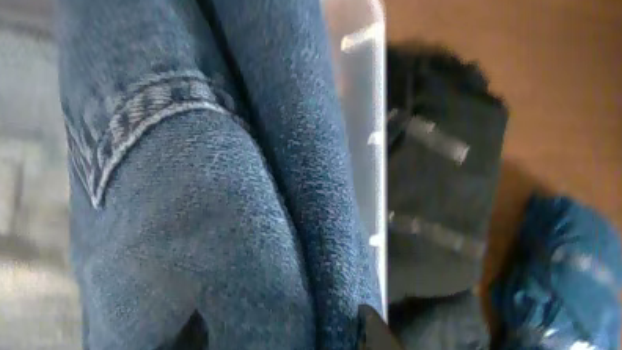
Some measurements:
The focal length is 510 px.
- dist point (19,215) to point (464,269)?
(A) 32.0 centimetres
(B) 14.7 centimetres
(C) 69.3 centimetres
- A
- Which is farther out, point (481,317) or point (19,215)?
(A) point (19,215)
(B) point (481,317)
- B
- Need to know if point (242,339) is further from the camera than point (618,259).
(A) Yes
(B) No
- B
